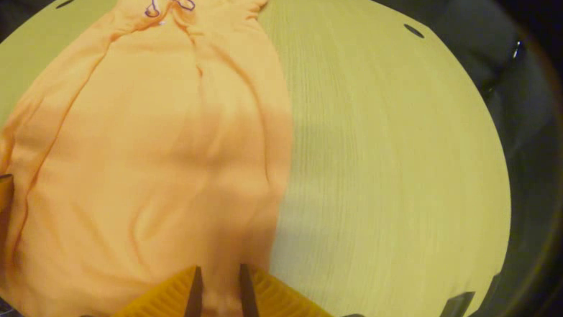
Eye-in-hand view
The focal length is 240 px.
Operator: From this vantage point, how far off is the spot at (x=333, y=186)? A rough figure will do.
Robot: 158 millimeters
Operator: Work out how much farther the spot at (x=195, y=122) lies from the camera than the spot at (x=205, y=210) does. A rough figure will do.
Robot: 22 millimeters
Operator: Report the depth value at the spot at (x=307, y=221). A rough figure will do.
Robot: 143 millimeters
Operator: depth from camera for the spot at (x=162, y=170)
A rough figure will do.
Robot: 132 millimeters
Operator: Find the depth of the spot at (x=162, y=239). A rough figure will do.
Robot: 114 millimeters
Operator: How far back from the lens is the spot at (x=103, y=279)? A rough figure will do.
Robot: 92 millimeters
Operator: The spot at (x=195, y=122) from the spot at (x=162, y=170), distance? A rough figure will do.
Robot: 44 millimeters
